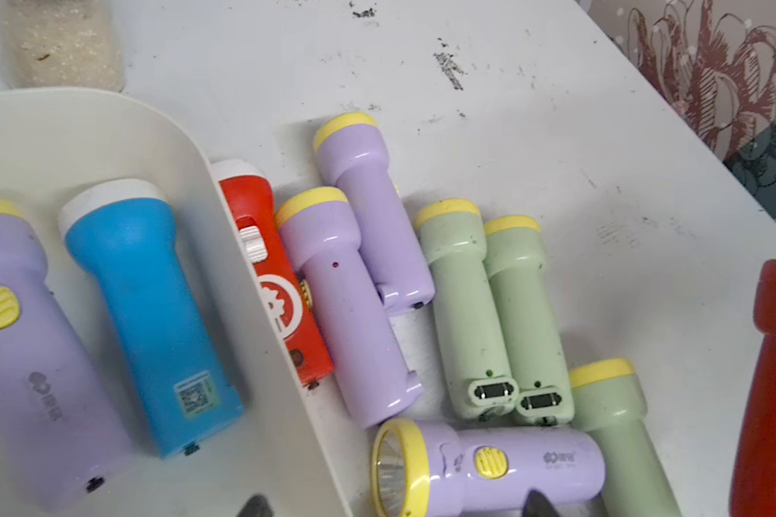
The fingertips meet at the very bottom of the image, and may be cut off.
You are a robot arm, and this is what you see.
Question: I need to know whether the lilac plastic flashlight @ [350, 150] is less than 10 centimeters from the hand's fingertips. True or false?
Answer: False.

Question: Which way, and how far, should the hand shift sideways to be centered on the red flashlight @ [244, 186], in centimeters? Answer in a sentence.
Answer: Taken left-right from the claw, the red flashlight @ [244, 186] is located 7.8 centimeters to the left.

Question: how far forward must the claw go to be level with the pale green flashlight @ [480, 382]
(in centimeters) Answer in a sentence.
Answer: To be level with the pale green flashlight @ [480, 382], the gripper must still advance 13.4 centimeters.

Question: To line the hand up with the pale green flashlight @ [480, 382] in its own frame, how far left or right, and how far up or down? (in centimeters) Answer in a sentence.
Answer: It's 4.6 centimeters to the right and 9.3 centimeters down in the gripper's frame.

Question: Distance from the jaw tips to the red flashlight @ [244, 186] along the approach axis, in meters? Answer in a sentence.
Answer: Along the tool axis, the red flashlight @ [244, 186] sits beyond the tool tip by 0.177 meters.

